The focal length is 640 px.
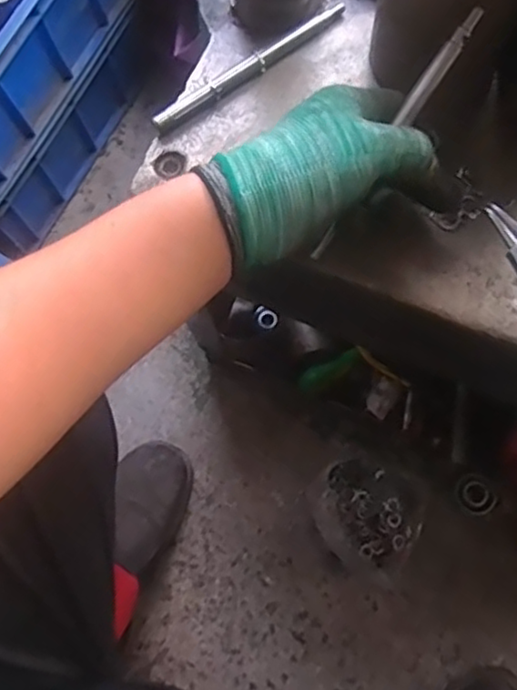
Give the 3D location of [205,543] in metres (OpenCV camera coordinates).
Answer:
(-0.064, 0.236, 0.790)

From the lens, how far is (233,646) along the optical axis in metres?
0.76

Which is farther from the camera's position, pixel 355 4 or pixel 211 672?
pixel 211 672

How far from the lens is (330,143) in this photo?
0.31 meters

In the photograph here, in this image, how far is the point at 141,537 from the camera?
0.74 meters

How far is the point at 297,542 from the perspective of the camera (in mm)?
789

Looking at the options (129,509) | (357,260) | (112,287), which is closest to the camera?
(112,287)

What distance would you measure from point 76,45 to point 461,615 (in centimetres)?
82.4

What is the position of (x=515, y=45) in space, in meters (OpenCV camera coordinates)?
(0.160, -0.186, 0.382)

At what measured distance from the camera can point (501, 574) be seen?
0.77 meters

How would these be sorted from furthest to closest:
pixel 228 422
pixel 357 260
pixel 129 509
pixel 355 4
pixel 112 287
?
pixel 228 422, pixel 129 509, pixel 355 4, pixel 357 260, pixel 112 287

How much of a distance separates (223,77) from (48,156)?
0.46 metres

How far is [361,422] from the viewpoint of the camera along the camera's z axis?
802 millimetres

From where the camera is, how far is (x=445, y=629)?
763mm

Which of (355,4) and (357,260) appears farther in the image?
(355,4)

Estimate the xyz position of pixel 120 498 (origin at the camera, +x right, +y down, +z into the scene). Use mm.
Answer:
(-158, 174, 752)

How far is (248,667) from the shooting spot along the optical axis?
75.6 cm

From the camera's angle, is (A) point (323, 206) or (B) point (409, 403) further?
(B) point (409, 403)

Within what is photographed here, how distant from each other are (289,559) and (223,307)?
0.31m

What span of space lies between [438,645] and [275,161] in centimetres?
65.2

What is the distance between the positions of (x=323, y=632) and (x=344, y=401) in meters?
0.26

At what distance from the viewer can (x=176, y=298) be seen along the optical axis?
0.32 metres

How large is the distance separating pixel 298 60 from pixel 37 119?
17.64 inches
